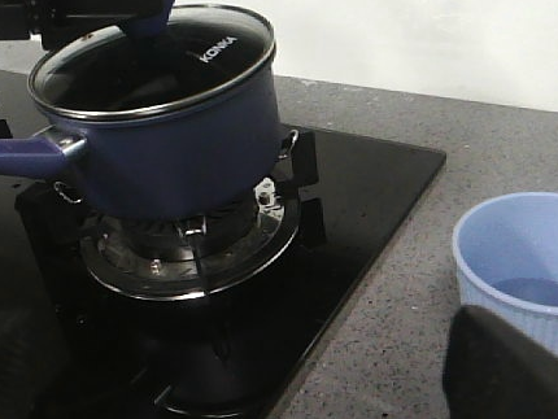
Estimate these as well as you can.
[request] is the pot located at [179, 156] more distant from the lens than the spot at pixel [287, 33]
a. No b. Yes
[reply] a
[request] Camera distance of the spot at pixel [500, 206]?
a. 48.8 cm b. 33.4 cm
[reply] b
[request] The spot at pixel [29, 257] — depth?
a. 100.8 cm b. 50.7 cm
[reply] b
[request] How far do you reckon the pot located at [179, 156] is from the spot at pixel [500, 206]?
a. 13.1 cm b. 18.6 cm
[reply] b
